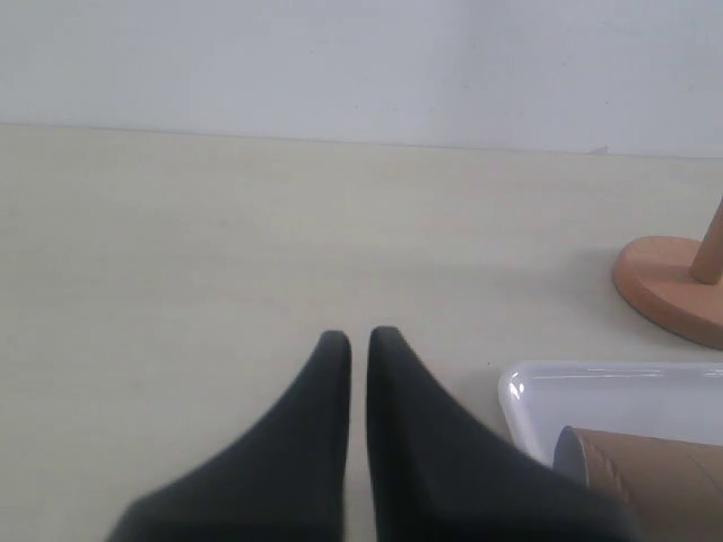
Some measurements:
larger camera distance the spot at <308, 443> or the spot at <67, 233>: spot at <67, 233>
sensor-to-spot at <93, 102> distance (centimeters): 64.9
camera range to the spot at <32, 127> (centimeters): 65.4
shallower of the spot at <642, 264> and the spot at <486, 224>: spot at <642, 264>
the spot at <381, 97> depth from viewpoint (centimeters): 65.5
